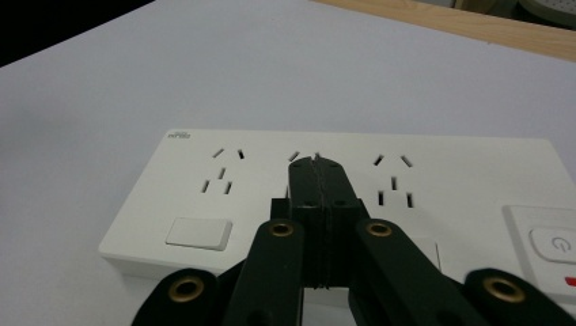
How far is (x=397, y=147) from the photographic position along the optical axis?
6.06 inches

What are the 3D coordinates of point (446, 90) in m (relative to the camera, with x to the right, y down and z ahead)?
(0.116, -0.053, 0.215)

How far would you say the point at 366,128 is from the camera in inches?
7.90

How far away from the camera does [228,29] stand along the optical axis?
1.073ft

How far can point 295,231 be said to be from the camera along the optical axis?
72 millimetres

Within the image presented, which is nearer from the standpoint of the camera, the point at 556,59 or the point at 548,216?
the point at 548,216

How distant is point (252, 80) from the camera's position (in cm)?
25.6

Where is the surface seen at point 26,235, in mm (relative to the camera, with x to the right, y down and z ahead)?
(-158, 44, 178)

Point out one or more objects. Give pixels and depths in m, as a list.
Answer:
- strip (353, 169): 0.148 m

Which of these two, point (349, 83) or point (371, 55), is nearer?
point (349, 83)

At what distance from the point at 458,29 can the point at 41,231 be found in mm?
395

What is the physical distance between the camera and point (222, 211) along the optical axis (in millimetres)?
143

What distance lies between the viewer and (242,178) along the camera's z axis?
0.154 meters

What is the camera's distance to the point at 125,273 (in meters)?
0.151

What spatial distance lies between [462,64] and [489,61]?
0.80 inches

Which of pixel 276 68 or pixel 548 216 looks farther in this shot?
pixel 276 68

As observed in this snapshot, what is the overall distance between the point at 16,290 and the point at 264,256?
17.3 centimetres

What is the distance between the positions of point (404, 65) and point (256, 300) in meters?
0.240
